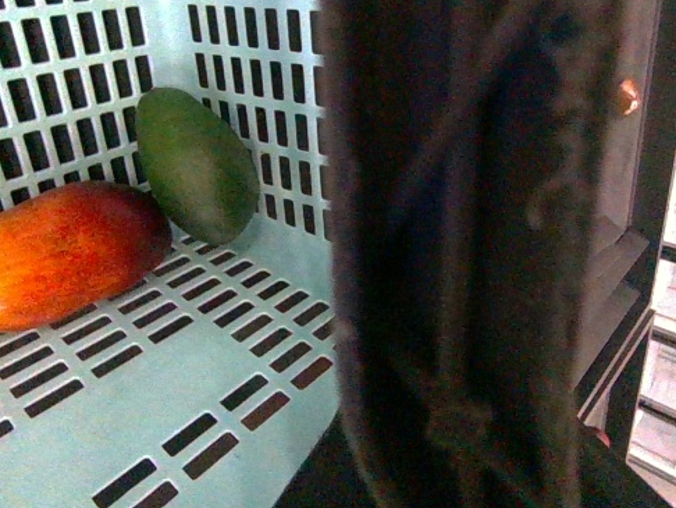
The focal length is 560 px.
Query: Is the avocado small enough across to fit a 0.08 m opening? True or false?
Result: true
Query: What's the physical length of the avocado? Answer in meters. Answer in a sentence.
Result: A ruler laid along the avocado would read about 0.087 m.
Query: Is the mango farther from the camera than the avocado, or is it the other way around? Answer in a sentence.
Result: Ranking the mango and the avocado by depth, the farther comes out as the avocado.
Query: Measure the avocado at x=194, y=164 to the mango at x=42, y=255, straight line. Answer in meters. Answer in a sentence.
Result: The avocado and the mango sit about 0.083 m from each other.
